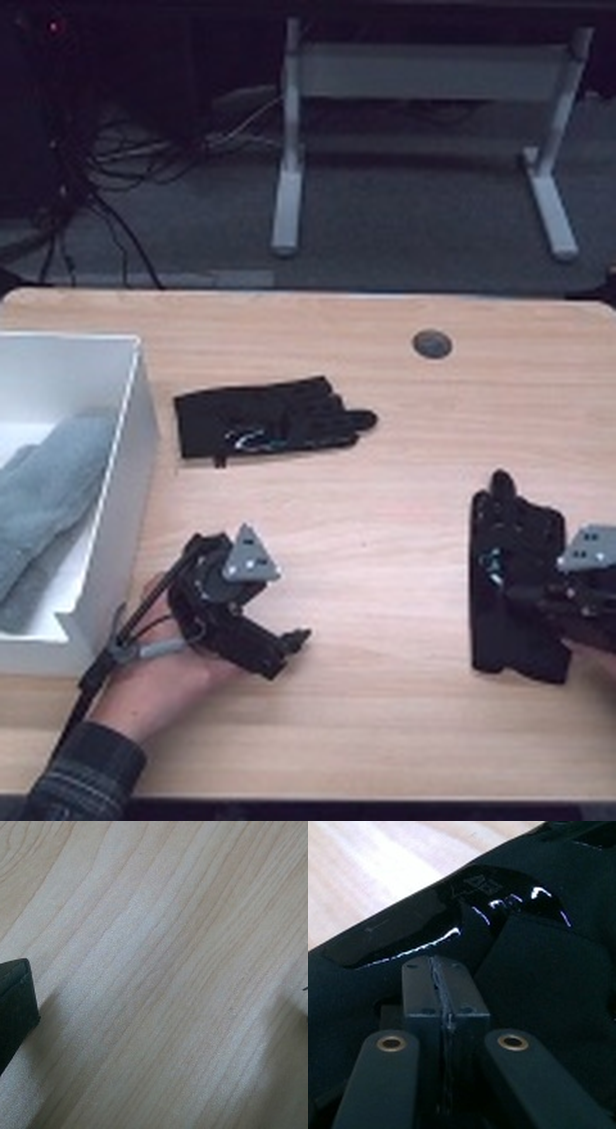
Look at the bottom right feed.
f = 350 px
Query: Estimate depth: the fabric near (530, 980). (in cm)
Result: Estimated at 11 centimeters.
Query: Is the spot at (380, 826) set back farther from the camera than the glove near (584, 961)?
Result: Yes
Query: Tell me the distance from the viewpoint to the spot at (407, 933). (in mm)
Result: Depth: 112 millimeters.
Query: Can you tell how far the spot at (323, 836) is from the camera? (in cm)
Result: Close to 14 centimeters.
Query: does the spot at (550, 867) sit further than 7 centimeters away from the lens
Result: Yes
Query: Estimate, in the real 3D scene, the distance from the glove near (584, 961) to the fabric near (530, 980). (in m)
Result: About 0.02 meters apart.
